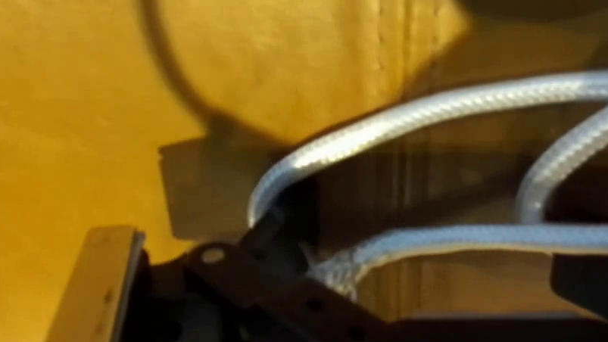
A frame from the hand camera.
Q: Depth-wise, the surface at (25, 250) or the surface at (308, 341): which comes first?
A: surface at (308, 341)
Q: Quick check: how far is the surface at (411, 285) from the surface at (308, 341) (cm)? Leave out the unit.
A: 8.7
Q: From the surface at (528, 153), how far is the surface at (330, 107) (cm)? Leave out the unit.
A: 5.2
